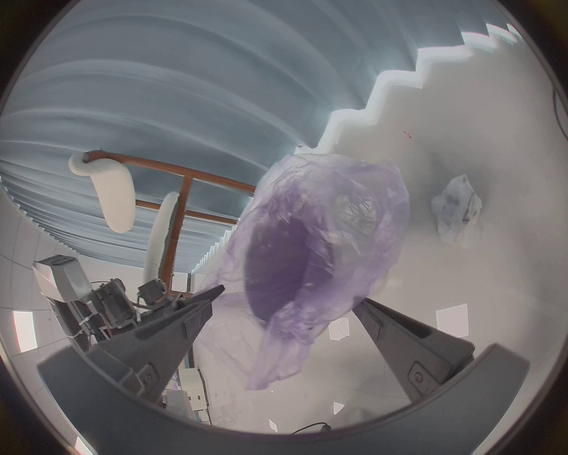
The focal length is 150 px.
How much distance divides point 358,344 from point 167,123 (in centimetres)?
78.9

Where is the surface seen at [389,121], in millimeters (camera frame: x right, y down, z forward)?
(301, -297, 332)

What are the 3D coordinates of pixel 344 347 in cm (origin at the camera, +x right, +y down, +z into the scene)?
(14.0, 27.8, 28.0)

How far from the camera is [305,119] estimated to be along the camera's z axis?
0.45m

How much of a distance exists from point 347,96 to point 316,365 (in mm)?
755

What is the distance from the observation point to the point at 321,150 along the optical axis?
49.8 cm

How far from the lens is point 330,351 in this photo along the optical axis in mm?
302

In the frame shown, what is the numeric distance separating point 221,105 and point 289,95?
0.737 ft

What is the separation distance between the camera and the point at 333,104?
0.42 m

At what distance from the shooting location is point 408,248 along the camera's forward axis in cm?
26.8

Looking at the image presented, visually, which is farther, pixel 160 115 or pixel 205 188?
pixel 205 188

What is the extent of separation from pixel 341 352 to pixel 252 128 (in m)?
0.73

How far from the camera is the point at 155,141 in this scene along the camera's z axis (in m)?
0.44

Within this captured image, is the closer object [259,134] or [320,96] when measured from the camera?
[320,96]

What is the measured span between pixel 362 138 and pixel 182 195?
61.6 cm

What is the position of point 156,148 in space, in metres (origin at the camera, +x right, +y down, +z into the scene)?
(-0.508, -0.309, 0.457)

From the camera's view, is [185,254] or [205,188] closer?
[205,188]

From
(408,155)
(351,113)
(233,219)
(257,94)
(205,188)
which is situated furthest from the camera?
(233,219)

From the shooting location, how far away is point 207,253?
65.97 inches

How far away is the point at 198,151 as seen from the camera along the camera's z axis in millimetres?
536

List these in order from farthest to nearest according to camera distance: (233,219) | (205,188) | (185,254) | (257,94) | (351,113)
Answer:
1. (185,254)
2. (233,219)
3. (205,188)
4. (351,113)
5. (257,94)

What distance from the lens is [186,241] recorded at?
1.27 m

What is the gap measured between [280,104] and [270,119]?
55 mm
